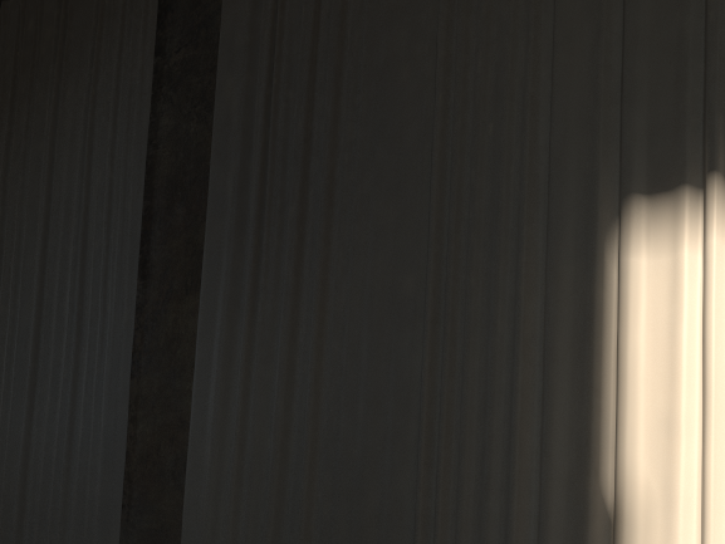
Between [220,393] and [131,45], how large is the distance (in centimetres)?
420

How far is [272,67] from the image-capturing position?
1054cm

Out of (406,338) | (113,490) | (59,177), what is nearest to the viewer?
(406,338)

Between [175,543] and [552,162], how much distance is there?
15.6 ft

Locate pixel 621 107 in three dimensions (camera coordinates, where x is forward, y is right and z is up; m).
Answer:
(8.24, 1.78, 1.11)

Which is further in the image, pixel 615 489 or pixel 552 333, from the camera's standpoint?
pixel 552 333

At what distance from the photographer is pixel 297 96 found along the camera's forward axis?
10182 millimetres

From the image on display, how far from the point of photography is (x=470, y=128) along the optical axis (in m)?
8.98

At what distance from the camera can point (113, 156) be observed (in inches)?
463

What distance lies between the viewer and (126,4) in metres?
12.3

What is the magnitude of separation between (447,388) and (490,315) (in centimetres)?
62

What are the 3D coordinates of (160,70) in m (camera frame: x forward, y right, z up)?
(11.87, -2.11, 2.05)

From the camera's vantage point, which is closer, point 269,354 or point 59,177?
point 269,354

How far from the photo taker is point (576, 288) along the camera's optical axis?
7.99m

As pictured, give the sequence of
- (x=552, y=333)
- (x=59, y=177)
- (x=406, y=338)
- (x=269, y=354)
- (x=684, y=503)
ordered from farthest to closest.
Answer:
1. (x=59, y=177)
2. (x=269, y=354)
3. (x=406, y=338)
4. (x=552, y=333)
5. (x=684, y=503)

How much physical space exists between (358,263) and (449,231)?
892 mm

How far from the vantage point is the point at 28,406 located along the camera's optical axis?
1154 cm

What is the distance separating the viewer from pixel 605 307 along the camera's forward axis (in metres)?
7.81

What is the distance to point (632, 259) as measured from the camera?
7.73m

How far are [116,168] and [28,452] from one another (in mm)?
3121

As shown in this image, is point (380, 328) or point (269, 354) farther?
point (269, 354)

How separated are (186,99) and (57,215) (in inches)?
79.3

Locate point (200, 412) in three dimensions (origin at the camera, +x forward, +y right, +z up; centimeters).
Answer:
(995, -147, -126)
